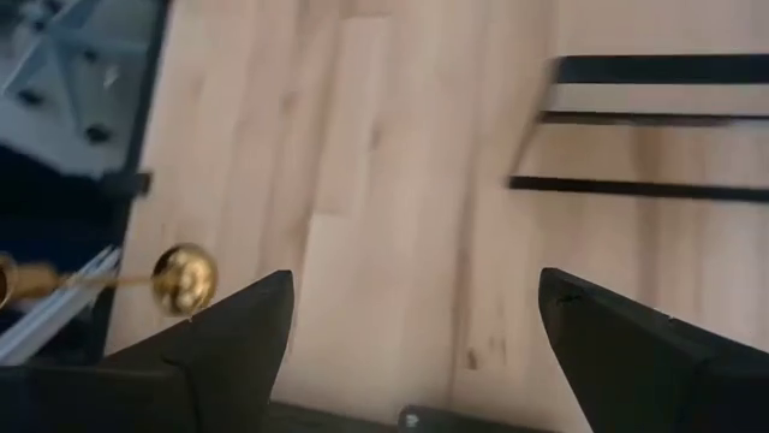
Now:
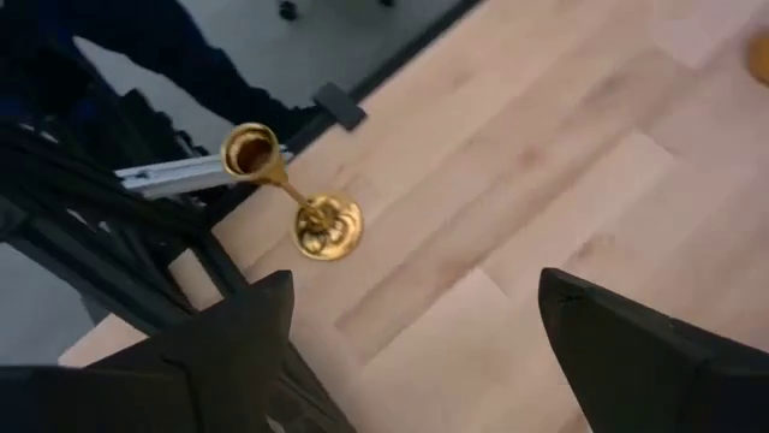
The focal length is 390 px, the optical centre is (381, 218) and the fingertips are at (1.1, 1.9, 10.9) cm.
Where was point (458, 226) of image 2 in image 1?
[278, 196]
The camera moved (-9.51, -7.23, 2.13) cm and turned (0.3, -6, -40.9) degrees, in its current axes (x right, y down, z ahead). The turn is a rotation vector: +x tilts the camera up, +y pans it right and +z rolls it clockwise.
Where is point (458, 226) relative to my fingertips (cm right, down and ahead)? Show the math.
Same point in image 1: (278, 196)
Lens distortion: small
Without the rotation = (278, 196) rotated by (-0.3, 6, 40.9) degrees = (355, 151)
Shift in x = 355 − 458 = -103 px
Pixels from centre = 355 − 381 = -26 px
Depth = (focal length × move right − pixels from centre × move ahead) / shift = (390 × (-9.51) − (-26) × 2.13) / (-103) = (-3708.9 − (-55.38)) / (-103) = -3653.52 / (-103) = 35.5 cm
Right of the camera = (x − centre x) × depth / focal length = (458 − 381) × 35.5 / 390 = 7.0 cm
Down from the camera = (y − centre y) × depth / focal length = (226 − 218) × 35.5 / 390 = 0.7 cm
From the fingertips = (right, down, depth) − fingertips = (7.0, 0.7, 35.5) − (1.1, 1.9, 10.9) = (5.9, -1.2, 24.6) cm
Between the fingers? no
